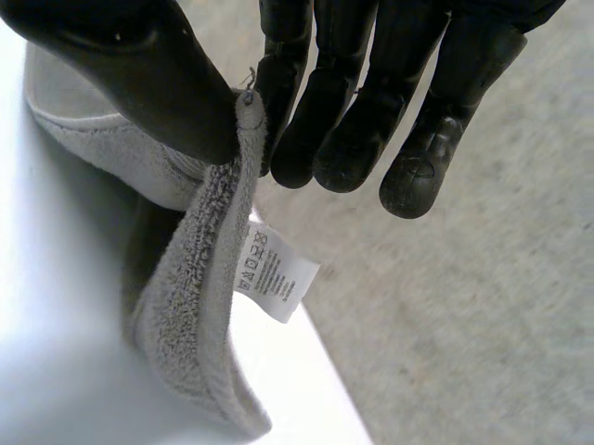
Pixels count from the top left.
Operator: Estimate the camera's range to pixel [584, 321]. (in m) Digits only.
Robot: 0.502
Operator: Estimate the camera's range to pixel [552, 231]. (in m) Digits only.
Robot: 0.527
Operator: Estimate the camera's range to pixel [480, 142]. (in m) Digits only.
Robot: 0.579
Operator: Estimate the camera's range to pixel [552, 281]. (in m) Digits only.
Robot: 0.522
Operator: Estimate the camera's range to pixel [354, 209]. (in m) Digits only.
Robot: 0.658
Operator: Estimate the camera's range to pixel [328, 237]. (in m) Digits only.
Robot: 0.675
